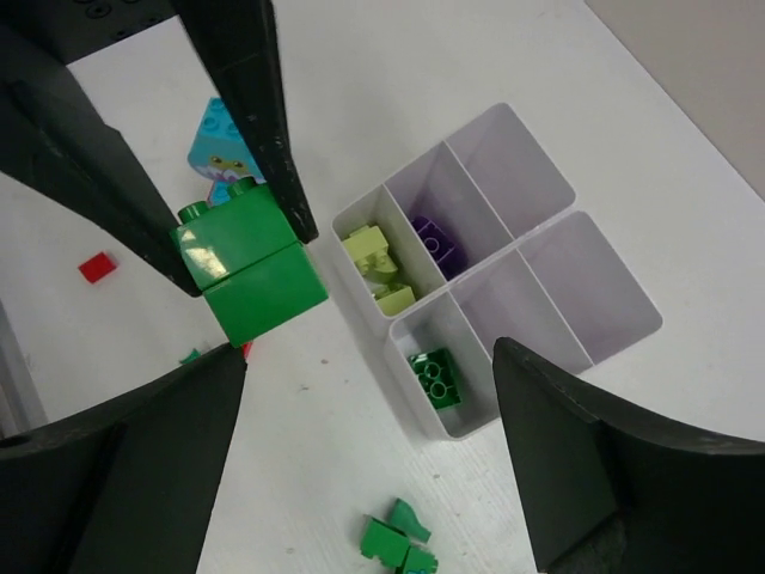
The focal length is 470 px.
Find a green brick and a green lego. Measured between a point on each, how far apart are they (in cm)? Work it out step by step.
Green brick: at (277, 287), depth: about 14.0 cm
Green lego: at (434, 367), depth: about 38.6 cm
Gap in the image plane: about 9.6 cm
Depth gap = 38.6 - 14.0 = 24.6 cm
Total distance = sqrt(gap in the image plane^2 + depth gap^2) = sqrt(9.6^2 + 24.6^2) = 26.4 cm
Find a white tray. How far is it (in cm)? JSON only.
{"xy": [519, 281], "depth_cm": 33.8}
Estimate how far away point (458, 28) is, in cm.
53.7
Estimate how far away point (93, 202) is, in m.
0.114
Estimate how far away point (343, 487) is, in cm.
36.8
